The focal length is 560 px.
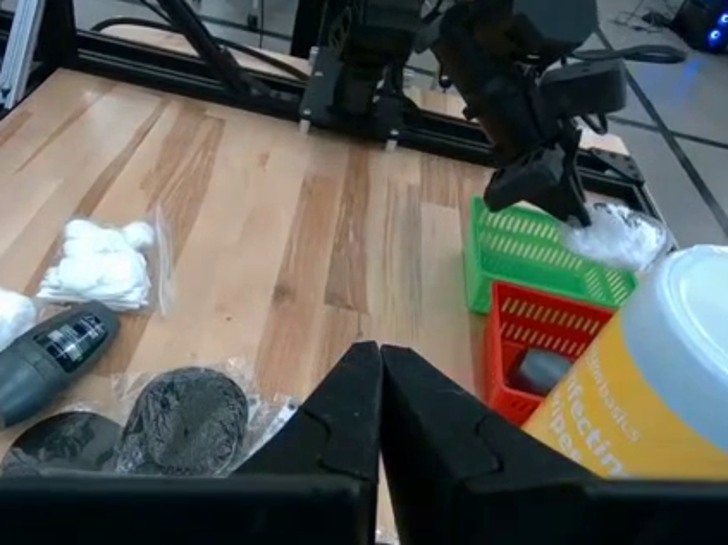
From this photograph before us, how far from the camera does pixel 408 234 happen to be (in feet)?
1.906

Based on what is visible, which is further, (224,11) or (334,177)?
(224,11)

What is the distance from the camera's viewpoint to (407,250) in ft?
1.842

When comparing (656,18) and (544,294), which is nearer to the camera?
(544,294)

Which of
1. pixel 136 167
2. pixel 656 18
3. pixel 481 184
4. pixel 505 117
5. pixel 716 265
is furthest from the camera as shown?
pixel 656 18

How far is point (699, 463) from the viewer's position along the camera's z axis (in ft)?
0.766

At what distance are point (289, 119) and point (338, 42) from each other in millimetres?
114

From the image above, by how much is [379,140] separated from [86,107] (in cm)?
34.2

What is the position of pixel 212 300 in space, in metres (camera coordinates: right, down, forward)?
(-0.125, 0.023, 0.454)

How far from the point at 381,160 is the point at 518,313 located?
0.279m

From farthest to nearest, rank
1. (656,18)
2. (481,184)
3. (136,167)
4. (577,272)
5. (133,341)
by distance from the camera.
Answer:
(656,18), (481,184), (577,272), (136,167), (133,341)

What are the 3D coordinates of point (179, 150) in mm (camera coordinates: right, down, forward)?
(-198, -132, 589)

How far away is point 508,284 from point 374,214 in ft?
0.590

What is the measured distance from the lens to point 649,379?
0.789ft

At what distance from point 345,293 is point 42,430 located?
0.257m

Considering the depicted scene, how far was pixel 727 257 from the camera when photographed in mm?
267

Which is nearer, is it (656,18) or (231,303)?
(231,303)

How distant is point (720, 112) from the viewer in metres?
3.813

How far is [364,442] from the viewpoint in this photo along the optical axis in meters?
0.066

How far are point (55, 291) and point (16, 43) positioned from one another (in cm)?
34.0

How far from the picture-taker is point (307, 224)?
1.814 ft

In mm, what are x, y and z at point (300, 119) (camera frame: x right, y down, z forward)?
(-77, -185, 671)

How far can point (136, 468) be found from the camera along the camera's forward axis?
1.056 ft
